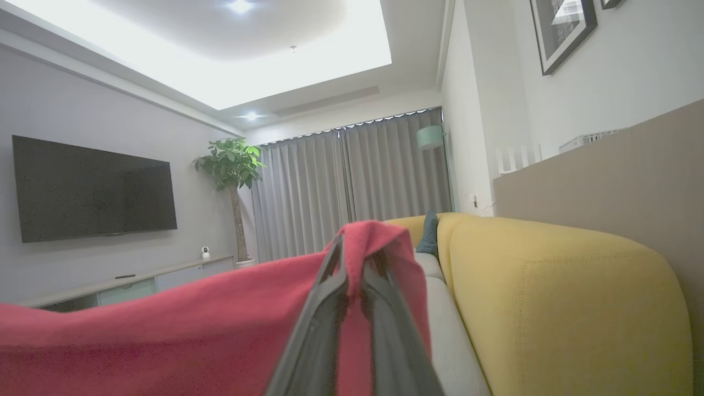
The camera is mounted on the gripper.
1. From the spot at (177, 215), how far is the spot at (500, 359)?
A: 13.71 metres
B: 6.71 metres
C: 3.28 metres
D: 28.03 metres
C
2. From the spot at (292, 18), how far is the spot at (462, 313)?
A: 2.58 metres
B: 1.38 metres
A
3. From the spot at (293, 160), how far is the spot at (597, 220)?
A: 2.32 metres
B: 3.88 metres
B
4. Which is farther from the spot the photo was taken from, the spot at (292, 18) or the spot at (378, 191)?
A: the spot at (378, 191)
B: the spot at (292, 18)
A
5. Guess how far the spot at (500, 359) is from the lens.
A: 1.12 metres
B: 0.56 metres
B
